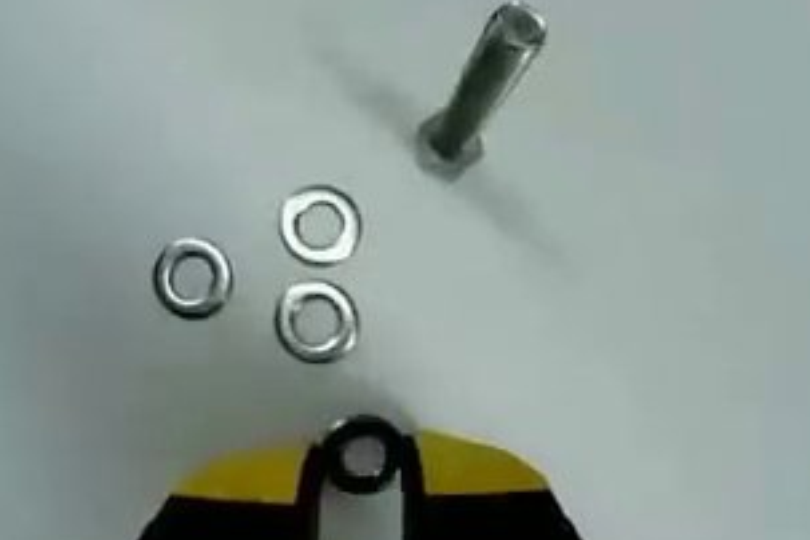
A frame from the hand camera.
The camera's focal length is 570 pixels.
Width of the small washer near (322, 193) please. Roughly is fine. Answer in a sentence.
From the image, the width of the small washer near (322, 193) is estimated at 2cm.
Give the depth of the small washer near (322, 193) relative to the camera. Roughly is fine. Answer in a sentence.
Along the camera's viewing axis, the small washer near (322, 193) is 14cm out.
